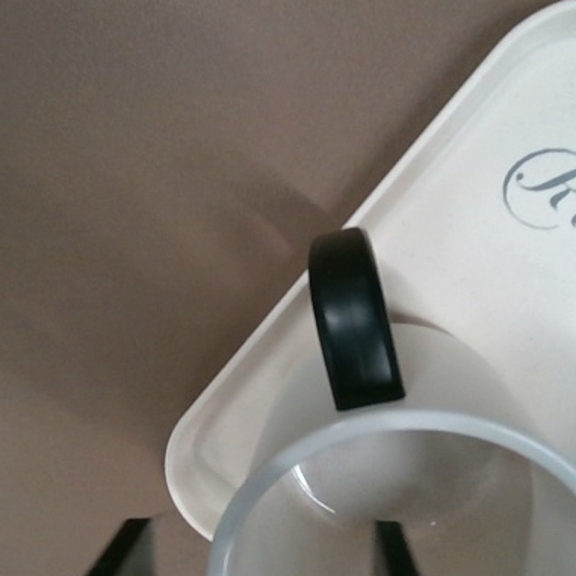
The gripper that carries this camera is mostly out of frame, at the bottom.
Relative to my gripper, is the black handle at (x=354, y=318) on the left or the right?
right

